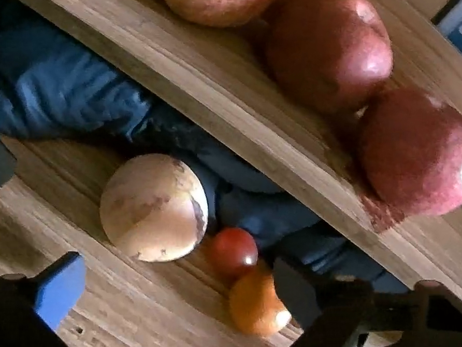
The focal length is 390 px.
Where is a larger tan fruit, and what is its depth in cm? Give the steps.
Location: (154, 203)
Edge pixels: (100, 207), (207, 207)
Size in the image = 207 - 100 = 107 px
True size ≈ 4.7 cm
Depth = focal length · true size / size in the image = 390 · 4.7 / 107 = 17.1 cm
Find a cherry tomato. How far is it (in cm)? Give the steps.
Location: (231, 254)
Edge pixels: (213, 267), (253, 238)
Size in the image = √((253 - 213)² + (267 - 238)²) = 49 px
True size ≈ 2.5 cm
Depth = focal length · true size / size in the image = 390 · 2.5 / 49 = 19.9 cm
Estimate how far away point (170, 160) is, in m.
0.173
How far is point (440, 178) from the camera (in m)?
0.141
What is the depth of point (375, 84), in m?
0.163
